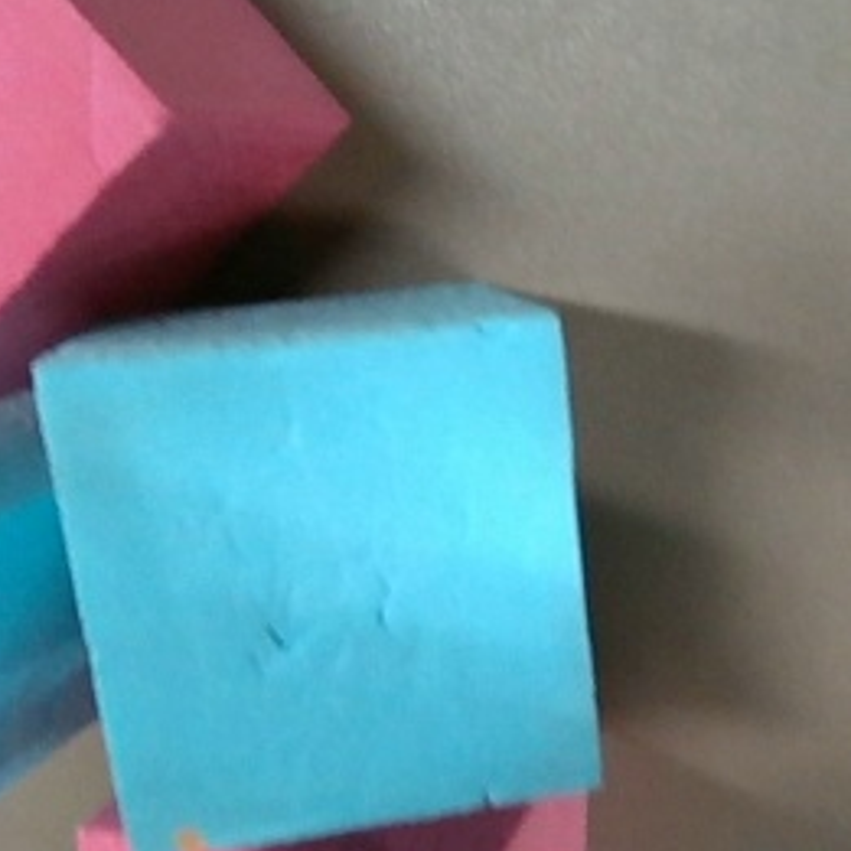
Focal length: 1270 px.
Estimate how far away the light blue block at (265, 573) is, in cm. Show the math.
Actual size ≈ 5.8 cm
Opposite edges: (78, 605), (574, 522)
Size in the image = √((574 − 78)² + (605 − 522)²) = 503 px
Depth = focal length × actual size / size in the image = 1270 × 5.8 / 503 = 14.6 cm
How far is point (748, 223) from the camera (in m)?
0.19
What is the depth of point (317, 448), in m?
0.14
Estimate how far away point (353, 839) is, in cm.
17.1
